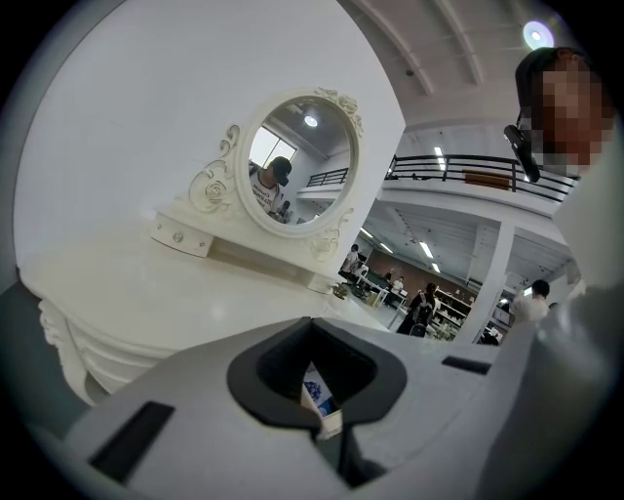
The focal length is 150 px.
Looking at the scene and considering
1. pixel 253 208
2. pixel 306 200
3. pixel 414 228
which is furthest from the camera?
pixel 414 228

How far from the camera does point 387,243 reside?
475.5 cm

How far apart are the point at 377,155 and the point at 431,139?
155.00 inches

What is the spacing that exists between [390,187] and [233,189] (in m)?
3.201

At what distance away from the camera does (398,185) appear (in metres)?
2.612

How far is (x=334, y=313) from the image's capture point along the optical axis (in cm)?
46.7

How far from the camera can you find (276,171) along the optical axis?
535mm

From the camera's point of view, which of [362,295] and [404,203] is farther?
[362,295]

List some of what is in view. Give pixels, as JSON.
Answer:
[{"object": "oval mirror", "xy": [298, 161]}]

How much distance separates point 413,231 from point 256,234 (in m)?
4.738

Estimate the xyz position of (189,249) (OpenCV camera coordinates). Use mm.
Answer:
(-357, 5, 361)

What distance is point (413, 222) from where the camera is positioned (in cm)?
344.6

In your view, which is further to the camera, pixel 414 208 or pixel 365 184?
pixel 414 208

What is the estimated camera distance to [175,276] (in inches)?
9.22

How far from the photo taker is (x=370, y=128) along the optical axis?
2.099 feet

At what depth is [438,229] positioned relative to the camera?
9.808 feet

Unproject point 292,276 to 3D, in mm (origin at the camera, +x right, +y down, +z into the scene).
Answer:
(-81, 125, 620)

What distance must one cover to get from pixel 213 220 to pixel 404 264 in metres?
6.075
